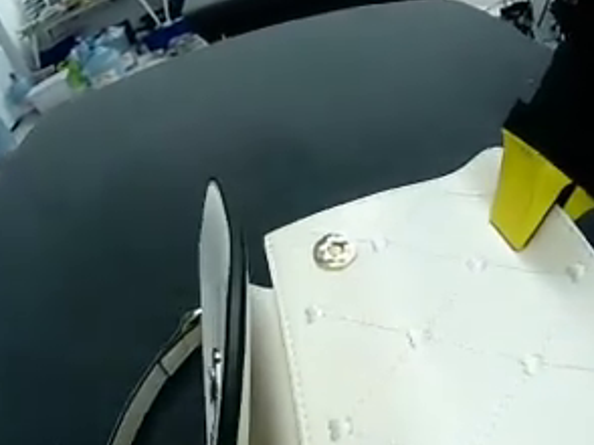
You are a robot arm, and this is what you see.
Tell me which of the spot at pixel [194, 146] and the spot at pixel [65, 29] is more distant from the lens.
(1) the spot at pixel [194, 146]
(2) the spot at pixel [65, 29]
(2)

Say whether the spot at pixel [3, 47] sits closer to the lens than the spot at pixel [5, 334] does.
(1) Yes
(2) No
(2)

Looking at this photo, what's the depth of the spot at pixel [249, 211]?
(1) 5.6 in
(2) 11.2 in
(2)

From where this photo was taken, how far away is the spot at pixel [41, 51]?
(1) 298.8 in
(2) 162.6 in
(2)

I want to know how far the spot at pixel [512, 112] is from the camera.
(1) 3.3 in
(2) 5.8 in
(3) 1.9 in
(2)

